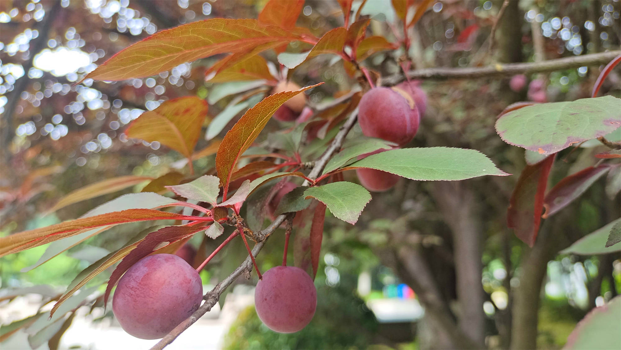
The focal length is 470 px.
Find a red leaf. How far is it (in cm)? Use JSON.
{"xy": [189, 46], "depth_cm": 18.1}
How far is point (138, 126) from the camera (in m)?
0.217
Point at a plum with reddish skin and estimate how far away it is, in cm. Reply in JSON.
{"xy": [156, 295], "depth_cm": 14.3}
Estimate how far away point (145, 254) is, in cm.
15.4
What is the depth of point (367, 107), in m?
0.205
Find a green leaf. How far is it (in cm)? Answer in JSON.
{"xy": [431, 163], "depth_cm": 15.7}
